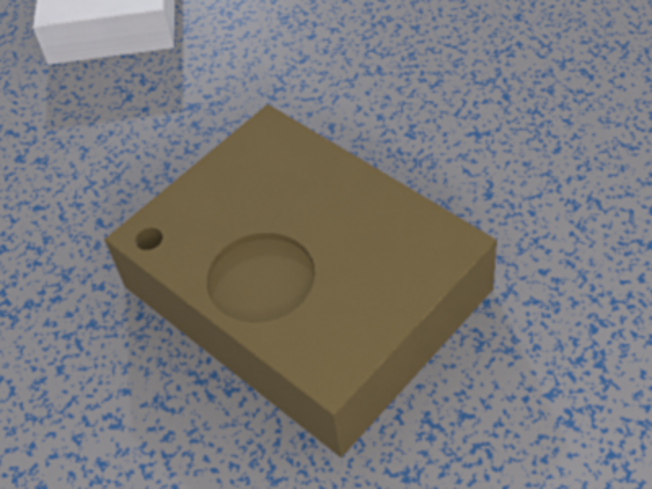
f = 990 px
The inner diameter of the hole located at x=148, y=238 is 0.014 m.
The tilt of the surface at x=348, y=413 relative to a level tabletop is 89°.
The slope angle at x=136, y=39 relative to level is 90°.
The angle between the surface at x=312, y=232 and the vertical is 90°.
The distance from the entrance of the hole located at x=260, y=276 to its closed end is 0.005 m.
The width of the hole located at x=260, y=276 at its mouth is 0.053 m.
